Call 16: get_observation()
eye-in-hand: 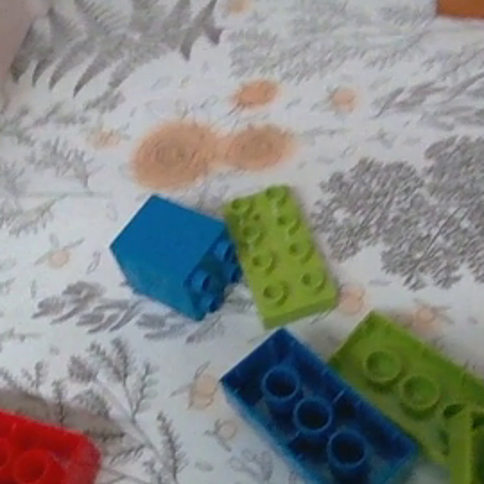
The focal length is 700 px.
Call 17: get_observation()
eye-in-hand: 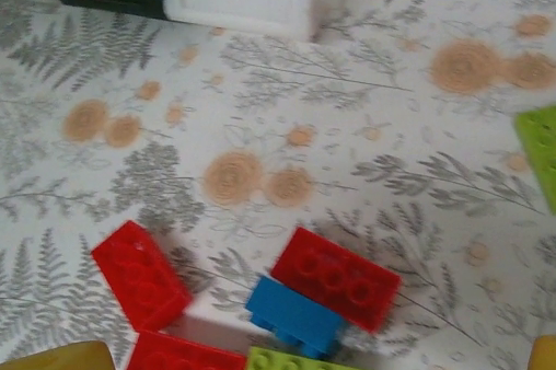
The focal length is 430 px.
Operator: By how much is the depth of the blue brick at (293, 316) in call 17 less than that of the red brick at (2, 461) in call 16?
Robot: 4.6 centimetres.
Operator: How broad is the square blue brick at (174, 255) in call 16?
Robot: 5.2 centimetres.
